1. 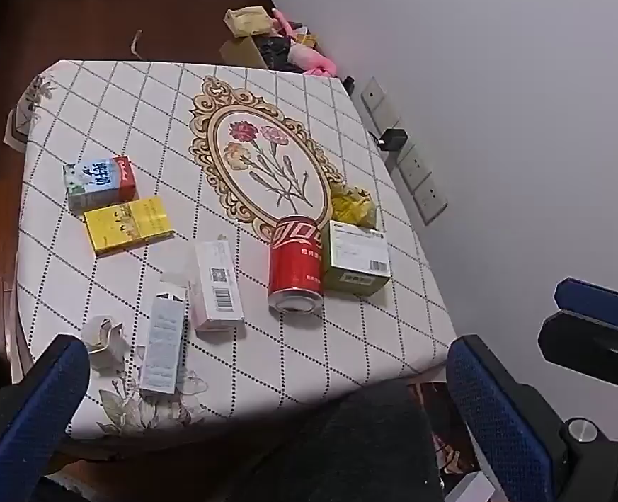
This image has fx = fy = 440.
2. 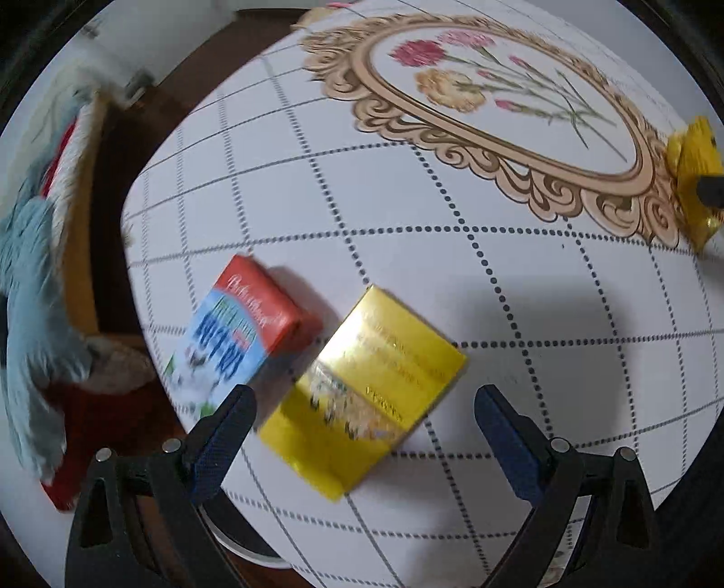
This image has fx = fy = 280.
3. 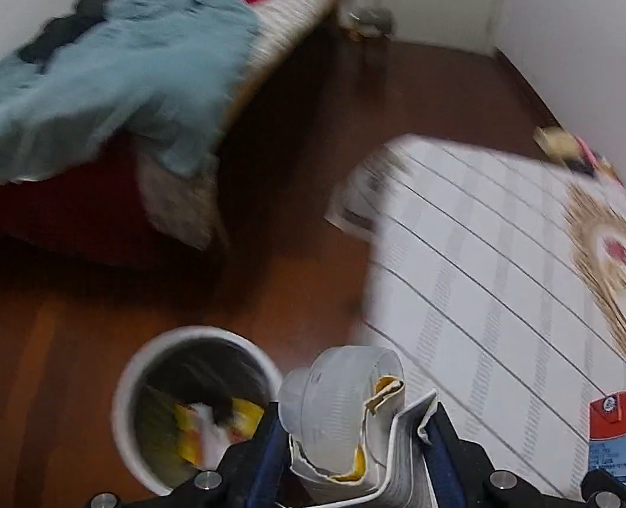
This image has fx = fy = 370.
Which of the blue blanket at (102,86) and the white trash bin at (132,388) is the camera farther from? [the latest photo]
blue blanket
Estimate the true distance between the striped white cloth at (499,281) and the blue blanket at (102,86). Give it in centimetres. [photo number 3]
69.2
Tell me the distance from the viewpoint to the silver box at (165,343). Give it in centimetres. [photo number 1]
41.9
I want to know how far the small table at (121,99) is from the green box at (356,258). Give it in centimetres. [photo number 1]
42.5
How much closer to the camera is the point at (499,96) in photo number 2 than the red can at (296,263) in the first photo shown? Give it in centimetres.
38.0
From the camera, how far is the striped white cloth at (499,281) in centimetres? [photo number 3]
34.4
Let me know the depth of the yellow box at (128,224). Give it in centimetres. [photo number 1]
48.9
